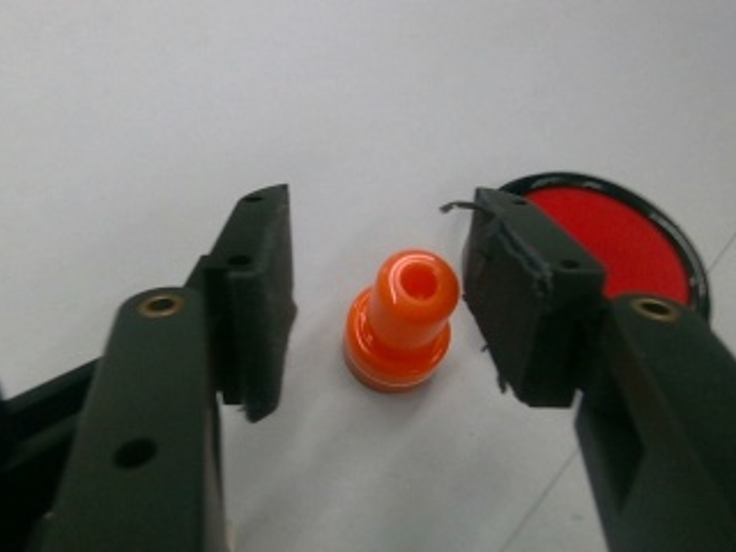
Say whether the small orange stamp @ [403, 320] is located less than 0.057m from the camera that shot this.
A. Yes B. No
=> B
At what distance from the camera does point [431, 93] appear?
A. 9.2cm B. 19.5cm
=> B
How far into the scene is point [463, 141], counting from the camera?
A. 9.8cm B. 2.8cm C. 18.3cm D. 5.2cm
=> C
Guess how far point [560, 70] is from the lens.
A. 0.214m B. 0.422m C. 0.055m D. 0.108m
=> A
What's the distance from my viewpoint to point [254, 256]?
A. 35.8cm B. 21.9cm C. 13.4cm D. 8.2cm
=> D
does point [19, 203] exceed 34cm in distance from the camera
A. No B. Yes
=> A
